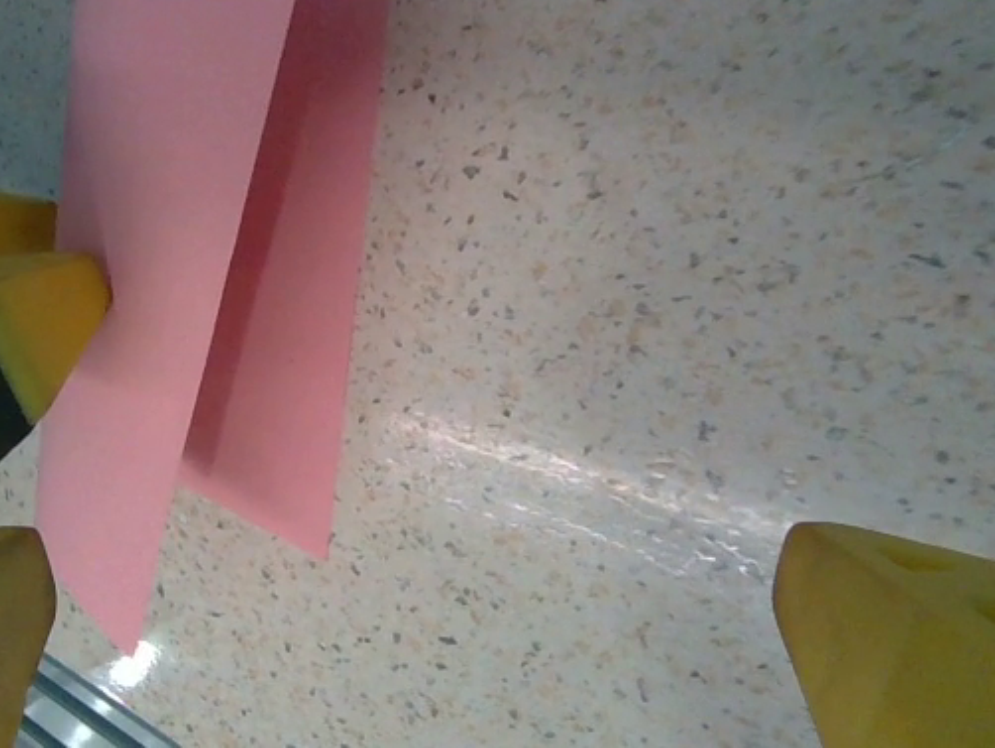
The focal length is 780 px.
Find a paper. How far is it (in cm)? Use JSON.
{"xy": [226, 52], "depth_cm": 15.8}
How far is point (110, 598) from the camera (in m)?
0.217
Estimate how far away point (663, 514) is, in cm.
17.8
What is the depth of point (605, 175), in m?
0.174
